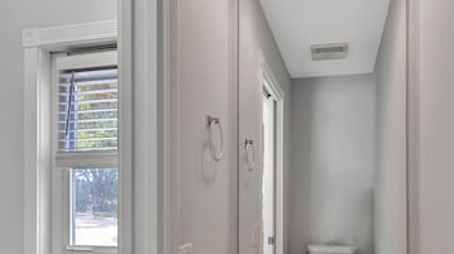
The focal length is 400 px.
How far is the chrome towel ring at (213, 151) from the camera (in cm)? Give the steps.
Edges: (212, 116), (218, 161)
Real size ≈ 17.2 cm
Size in pixels = √((218 − 212)² + (161 − 116)²) = 45 px
Depth = focal length × real size / size in pixels = 400 × 17.2 / 45 = 152.9 cm
